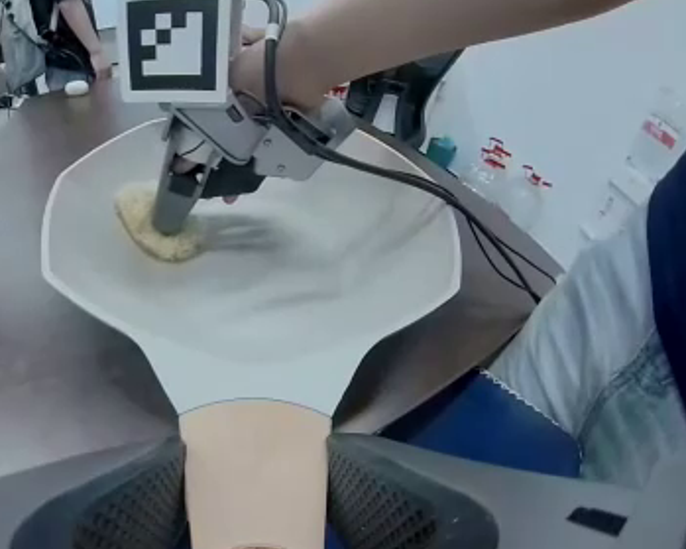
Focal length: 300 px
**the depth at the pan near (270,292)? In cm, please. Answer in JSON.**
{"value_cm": 25.1}

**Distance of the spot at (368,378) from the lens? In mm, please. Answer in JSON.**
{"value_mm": 241}

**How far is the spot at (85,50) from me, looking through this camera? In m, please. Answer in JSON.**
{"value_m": 0.657}

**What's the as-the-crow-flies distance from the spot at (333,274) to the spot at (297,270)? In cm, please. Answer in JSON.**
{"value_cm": 3.5}

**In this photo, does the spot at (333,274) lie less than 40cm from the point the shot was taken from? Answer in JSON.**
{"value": true}

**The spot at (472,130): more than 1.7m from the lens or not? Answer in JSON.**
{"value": true}

